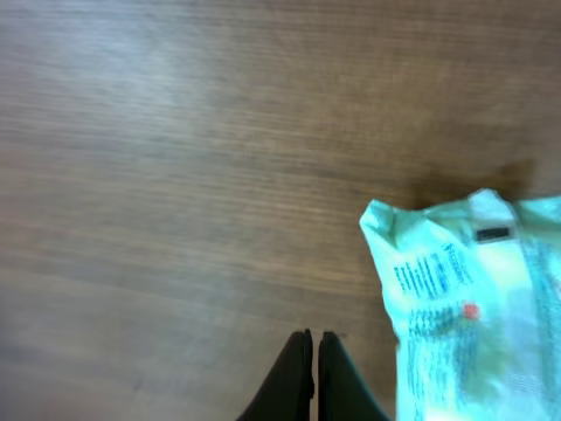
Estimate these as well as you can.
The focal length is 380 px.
From the wrist camera, does the pale teal crinkled plastic packet at (493, 264) show up left or right of the gripper? Format: JSON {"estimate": "right"}
Looking through the gripper camera, what's the vertical distance between the gripper's aim line and the pale teal crinkled plastic packet at (493, 264) (millimeters)? Format: JSON Use signs: + is up. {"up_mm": 9}
In the approach direction, what's the distance between the fingertips and the pale teal crinkled plastic packet at (493, 264) (millimeters)? Format: JSON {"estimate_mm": 25}
